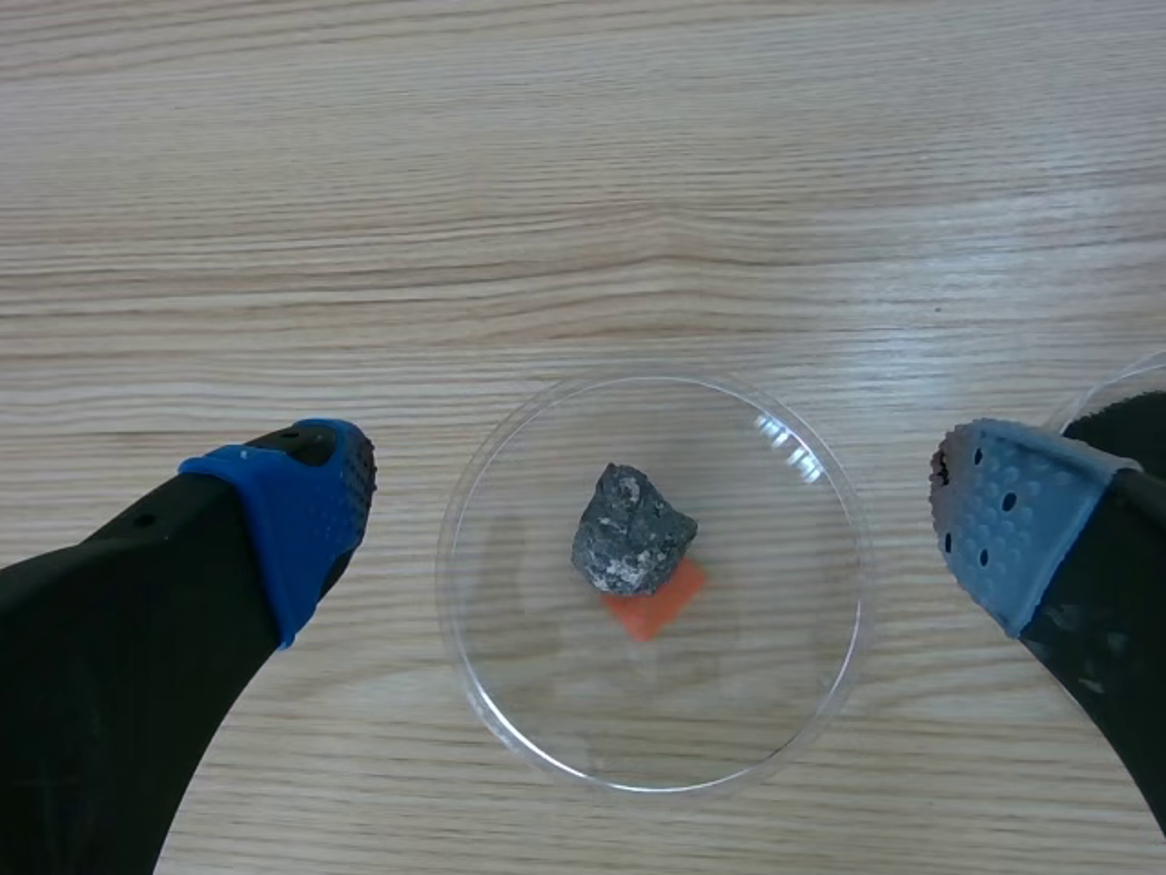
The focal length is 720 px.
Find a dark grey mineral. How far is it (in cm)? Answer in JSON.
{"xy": [633, 538], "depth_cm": 15.6}
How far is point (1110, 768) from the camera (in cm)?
14.4
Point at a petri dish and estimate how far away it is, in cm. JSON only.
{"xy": [698, 710], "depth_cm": 15.6}
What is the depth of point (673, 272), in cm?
17.8
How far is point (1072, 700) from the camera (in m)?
0.147
